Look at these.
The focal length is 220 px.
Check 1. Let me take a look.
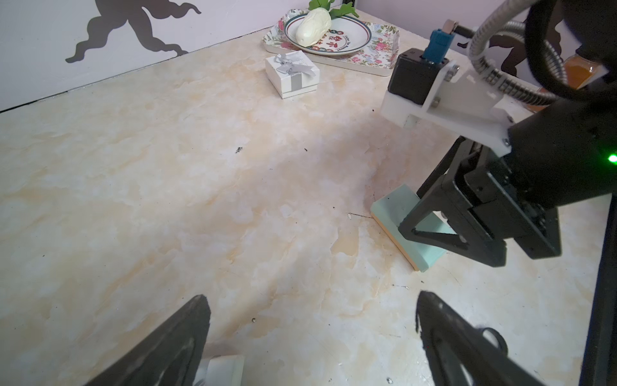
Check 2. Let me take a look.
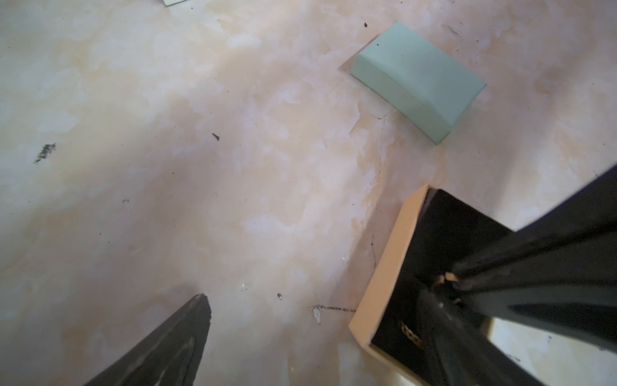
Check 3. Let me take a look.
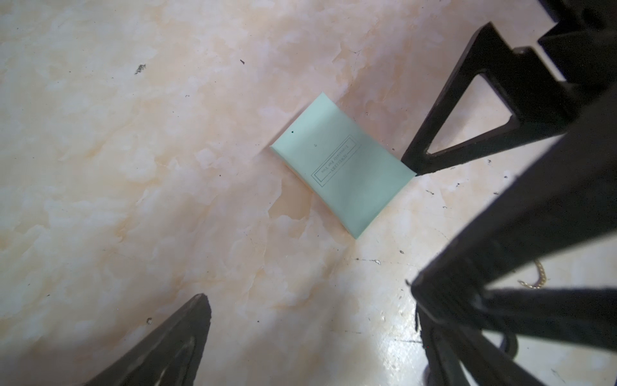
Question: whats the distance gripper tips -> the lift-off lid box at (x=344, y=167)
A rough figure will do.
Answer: 7 cm

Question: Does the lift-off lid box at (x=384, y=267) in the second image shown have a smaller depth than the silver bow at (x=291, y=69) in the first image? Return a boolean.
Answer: True

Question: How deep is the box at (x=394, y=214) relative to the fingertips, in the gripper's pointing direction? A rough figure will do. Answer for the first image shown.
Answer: 14 cm

